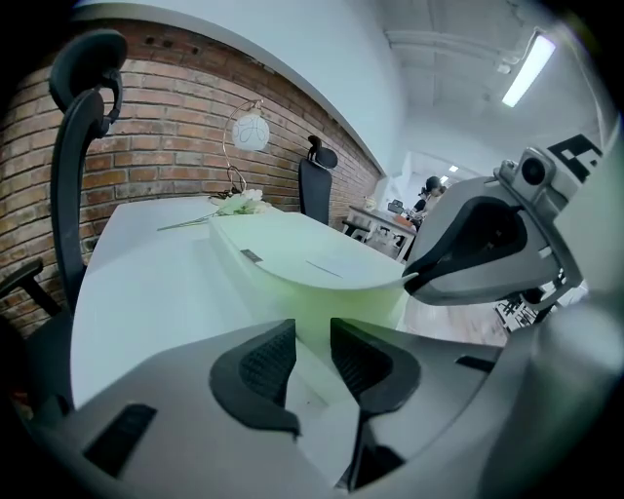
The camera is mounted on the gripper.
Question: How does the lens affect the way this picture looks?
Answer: The wide fisheye lens bends straight lines and leaves the corners dark.

Question: Given the spot at 301,257 and the point at 280,238, return the one closer to the camera. Answer in JSON.
Answer: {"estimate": "spot at 301,257"}

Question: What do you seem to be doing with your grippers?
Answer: Handling a pale green box-like object

Question: Say the depth of the point at 208,281. (in centimeters) Answer in JSON.
Answer: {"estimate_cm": 18.3}

Question: I'm wondering how far the spot at 301,257 is from the point at 217,153. (in centimeters) Answer in JSON.
Answer: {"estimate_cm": 70.2}

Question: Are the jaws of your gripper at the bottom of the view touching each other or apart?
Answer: Slightly apart

